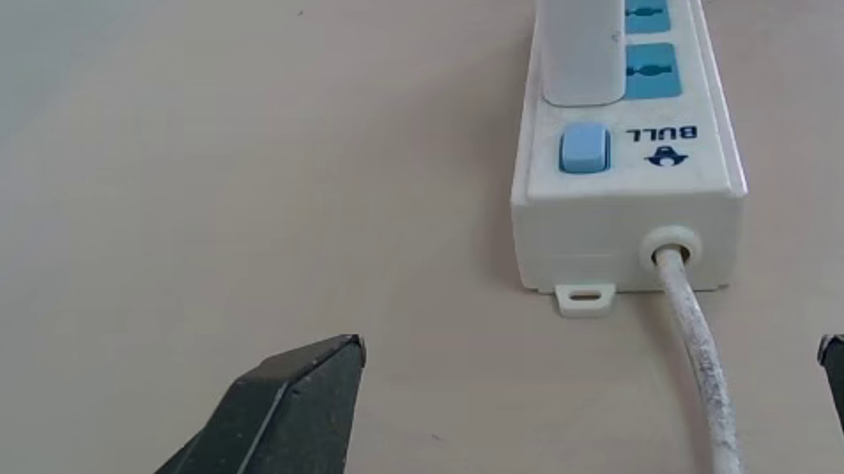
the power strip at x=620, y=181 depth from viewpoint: 16.7 centimetres
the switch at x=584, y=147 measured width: 1.2 centimetres
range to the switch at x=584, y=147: 17.3 centimetres
